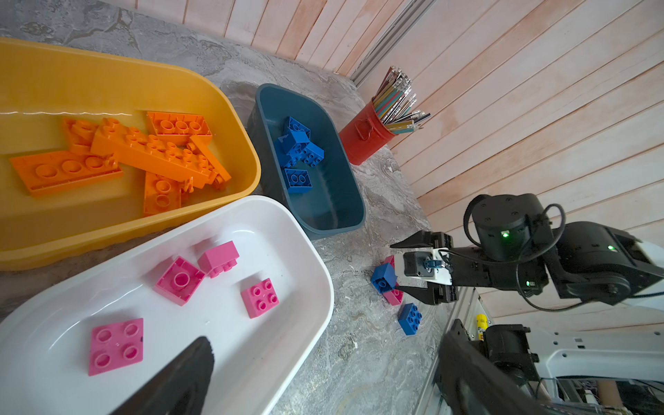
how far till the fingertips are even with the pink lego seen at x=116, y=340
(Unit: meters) 0.063 meters
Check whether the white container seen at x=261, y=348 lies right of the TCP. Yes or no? No
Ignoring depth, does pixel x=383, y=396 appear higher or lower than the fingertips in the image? Lower
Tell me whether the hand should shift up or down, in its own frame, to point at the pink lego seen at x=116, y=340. Down
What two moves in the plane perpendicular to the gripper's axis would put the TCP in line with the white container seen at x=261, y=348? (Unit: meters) Left by 0.071 meters and down by 0.161 meters
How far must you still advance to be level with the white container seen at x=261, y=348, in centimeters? 11.3 centimeters
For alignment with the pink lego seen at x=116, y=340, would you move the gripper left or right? Left
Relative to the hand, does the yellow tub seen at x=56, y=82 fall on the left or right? Left
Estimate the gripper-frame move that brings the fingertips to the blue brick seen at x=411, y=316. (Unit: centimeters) Right by 16.9 centimeters, down by 27.7 centimeters and forward by 25.1 centimeters
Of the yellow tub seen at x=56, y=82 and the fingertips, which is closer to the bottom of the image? The fingertips
